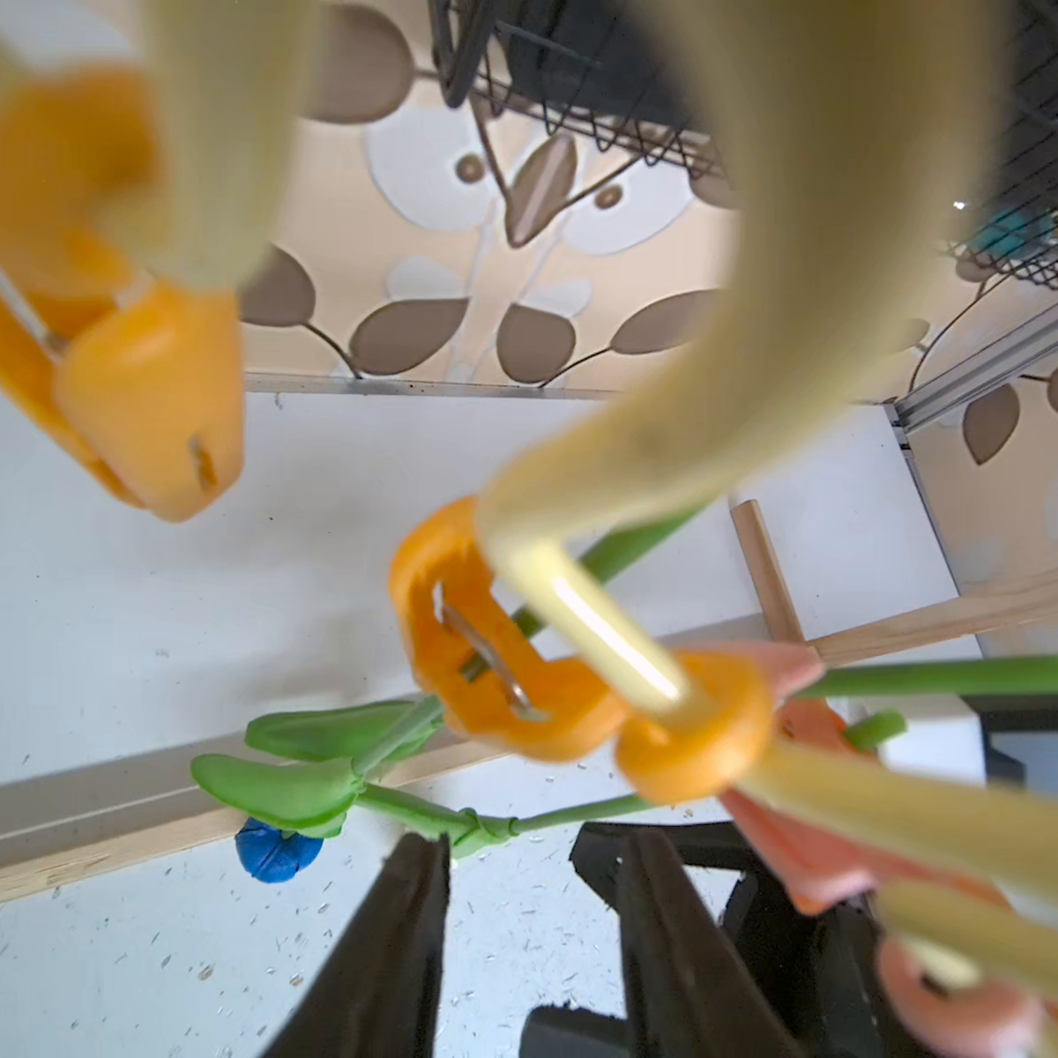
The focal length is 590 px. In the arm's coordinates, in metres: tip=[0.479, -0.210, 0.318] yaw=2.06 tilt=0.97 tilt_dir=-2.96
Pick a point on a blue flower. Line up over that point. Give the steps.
Blue flower: at (275, 853)
Going straight down, the gripper lands at: (326, 835)
Gap right in the picture ≈ -0.027 m
Gap up in the picture ≈ -0.008 m
Picture right, in the arm's axes = (cos(yaw), sin(yaw)) = (cos(2.06), sin(2.06)) = (-0.470, 0.883)
Picture up, in the arm's axes = (-sin(yaw), cos(yaw)) = (-0.883, -0.470)
Move = gap right · picture right + gap up · picture up = -0.027 · (-0.470, 0.883) + (-0.008) · (-0.883, -0.470) = (0.020, -0.020) m
Goal = tip + move = (0.479, -0.210) + (0.020, -0.020) = (0.499, -0.230) m
Length of the move = √(0.020² + (-0.020)²) = 0.028 m
Lined up before the move (within 0.02 m)? 0.028 ≥ 0.02, so no
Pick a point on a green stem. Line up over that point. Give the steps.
Green stem: at (957, 677)
Going straight down, the gripper lands at: (326, 835)
Gap right in the picture ≈ 0.102 m
Gap up in the picture ≈ 0.033 m
Picture right, in the arm's axes = (cos(yaw), sin(yaw)) = (cos(2.06), sin(2.06)) = (-0.470, 0.883)
Picture up, in the arm's axes = (-sin(yaw), cos(yaw)) = (-0.883, -0.470)
Move = gap right · picture right + gap up · picture up = 0.102 · (-0.470, 0.883) + 0.033 · (-0.883, -0.470) = (-0.077, 0.075) m
Goal = tip + move = (0.479, -0.210) + (-0.077, 0.075) = (0.402, -0.135) m
Length of the move = √((-0.077)² + 0.075²) = 0.107 m
Lined up before the move (within 0.02 m)? 0.107 ≥ 0.02, so no
